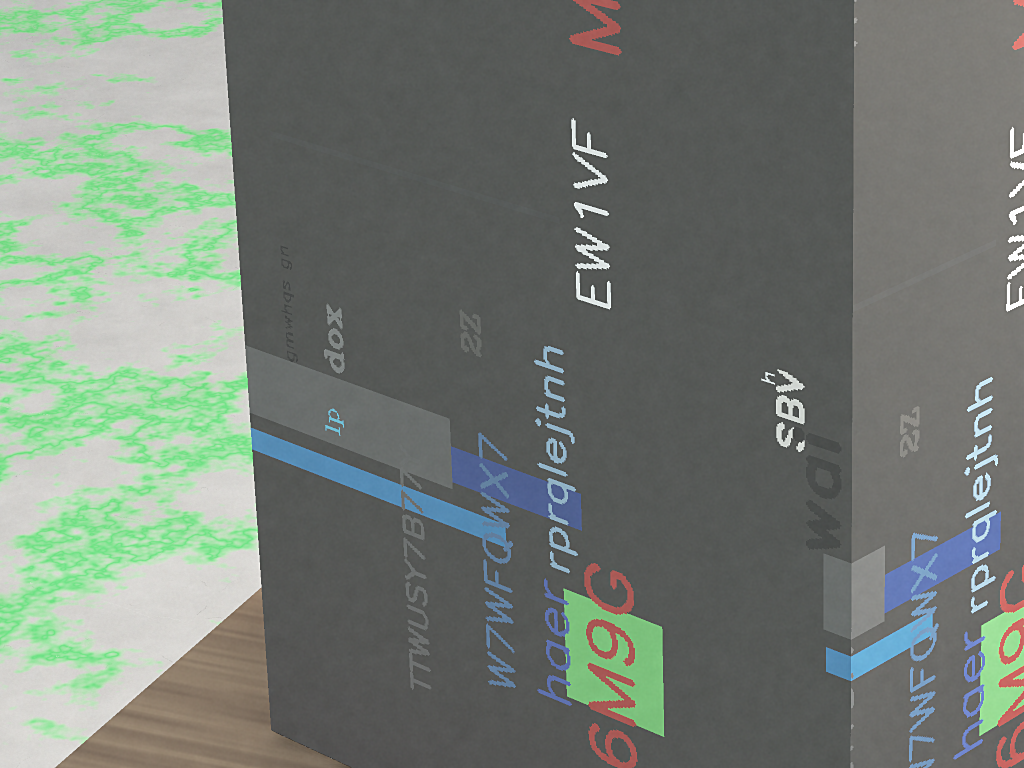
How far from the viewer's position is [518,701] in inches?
29.12

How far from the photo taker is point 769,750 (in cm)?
69.1

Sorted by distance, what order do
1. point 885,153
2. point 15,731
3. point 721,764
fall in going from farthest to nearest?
point 15,731 → point 721,764 → point 885,153

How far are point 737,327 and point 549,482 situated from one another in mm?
68

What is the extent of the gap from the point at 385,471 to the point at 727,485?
98 mm

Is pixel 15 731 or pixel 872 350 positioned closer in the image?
pixel 872 350

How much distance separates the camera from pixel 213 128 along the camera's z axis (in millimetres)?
3090

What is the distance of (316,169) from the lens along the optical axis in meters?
0.732

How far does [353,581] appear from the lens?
766 millimetres

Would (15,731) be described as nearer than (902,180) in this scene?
No

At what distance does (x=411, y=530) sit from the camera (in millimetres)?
747

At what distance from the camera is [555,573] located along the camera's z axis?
719 millimetres

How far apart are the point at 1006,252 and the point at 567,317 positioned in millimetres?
86

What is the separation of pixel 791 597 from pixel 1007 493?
51 mm

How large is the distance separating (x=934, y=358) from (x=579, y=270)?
0.072 metres

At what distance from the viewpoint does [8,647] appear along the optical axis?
2194 millimetres

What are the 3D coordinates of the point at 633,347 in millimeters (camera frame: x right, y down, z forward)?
(23, -7, 683)

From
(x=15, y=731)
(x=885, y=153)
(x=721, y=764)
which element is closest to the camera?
(x=885, y=153)

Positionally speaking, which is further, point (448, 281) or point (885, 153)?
point (448, 281)

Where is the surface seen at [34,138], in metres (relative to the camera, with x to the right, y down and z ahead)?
(-0.414, -0.213, 3.082)

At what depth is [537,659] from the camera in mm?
731

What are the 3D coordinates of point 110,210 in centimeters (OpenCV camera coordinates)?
(-32.8, -14.2, 290.9)
